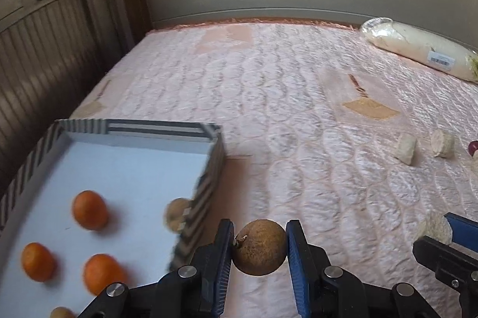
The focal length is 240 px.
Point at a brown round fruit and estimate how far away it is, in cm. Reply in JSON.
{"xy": [260, 250], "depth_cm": 10.0}
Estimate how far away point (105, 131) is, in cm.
20.9
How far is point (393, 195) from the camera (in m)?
0.182
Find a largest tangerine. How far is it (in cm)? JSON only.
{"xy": [102, 270], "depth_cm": 12.0}
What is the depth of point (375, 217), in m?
0.170
